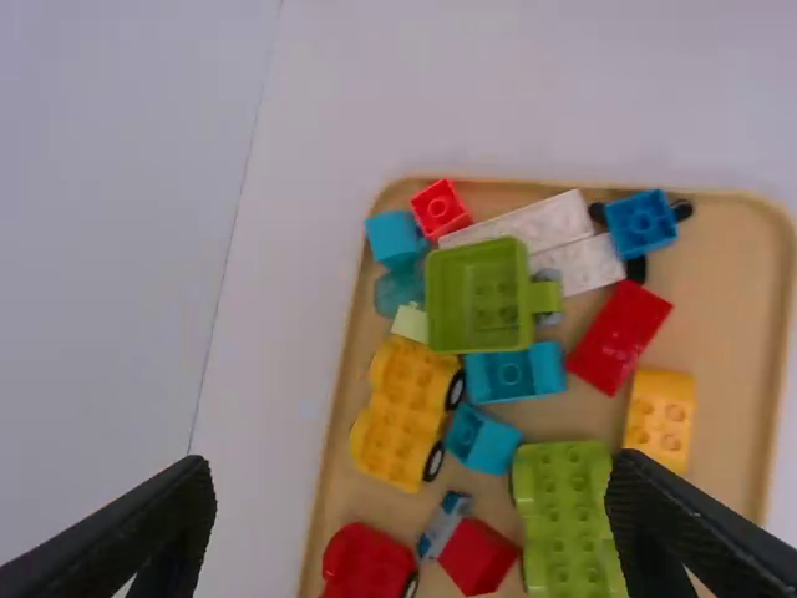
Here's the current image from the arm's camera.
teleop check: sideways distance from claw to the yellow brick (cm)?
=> 14.0cm to the right
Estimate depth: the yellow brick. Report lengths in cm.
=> 26.9cm
